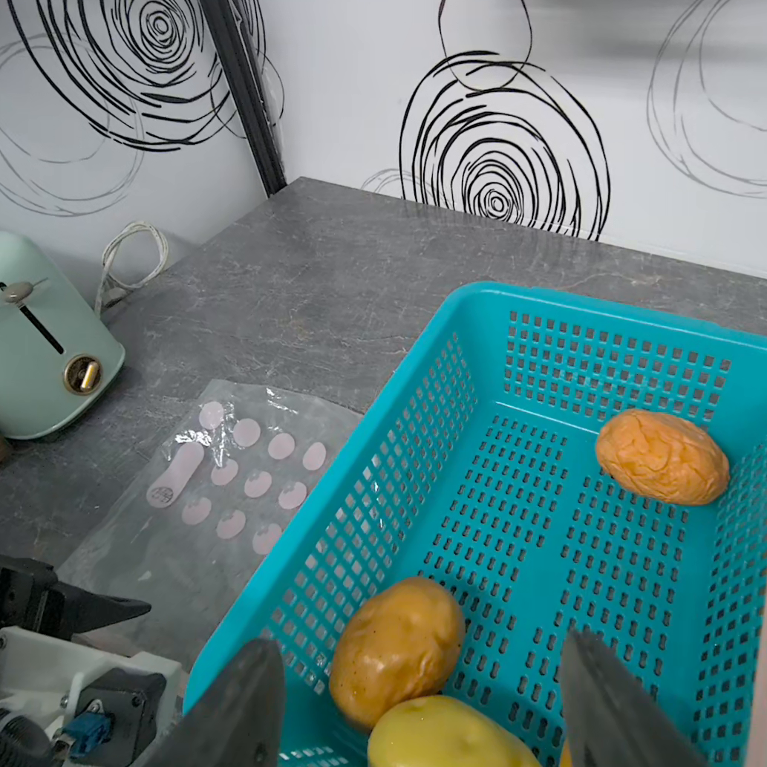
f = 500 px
Can you tell whether the wrinkled orange potato is broader than 10 cm? Write 1 for yes and 0 for no.
0
How far off is the wrinkled orange potato from whoever took this picture?
It's 35.3 cm away.
